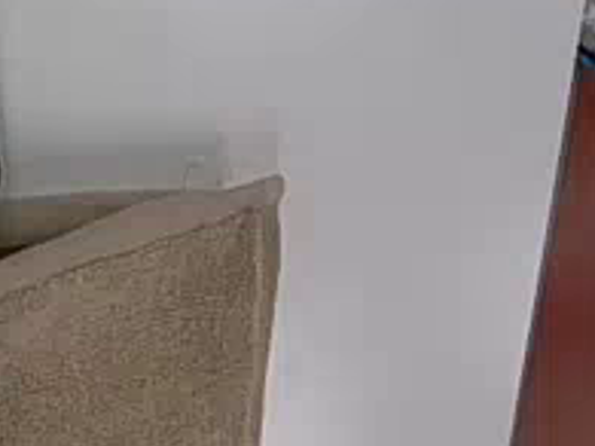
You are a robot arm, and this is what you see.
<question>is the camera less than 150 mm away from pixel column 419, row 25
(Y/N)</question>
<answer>N.</answer>
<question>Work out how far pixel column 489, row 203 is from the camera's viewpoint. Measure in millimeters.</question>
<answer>343 mm.</answer>
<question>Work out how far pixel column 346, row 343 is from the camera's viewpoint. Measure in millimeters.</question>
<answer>306 mm.</answer>
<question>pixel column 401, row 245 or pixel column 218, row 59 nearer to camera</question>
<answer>Pixel column 218, row 59.</answer>
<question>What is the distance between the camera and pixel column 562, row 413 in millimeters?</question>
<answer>2419 mm.</answer>
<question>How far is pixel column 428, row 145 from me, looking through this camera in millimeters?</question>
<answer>304 mm.</answer>
